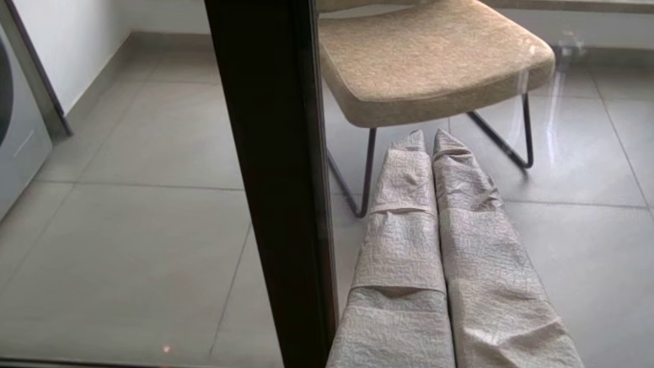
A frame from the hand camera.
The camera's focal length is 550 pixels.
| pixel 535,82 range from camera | 143 cm |
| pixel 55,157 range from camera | 186 cm |
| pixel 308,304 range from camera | 86 cm |
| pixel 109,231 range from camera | 162 cm |
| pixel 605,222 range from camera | 152 cm |
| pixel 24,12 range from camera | 169 cm |
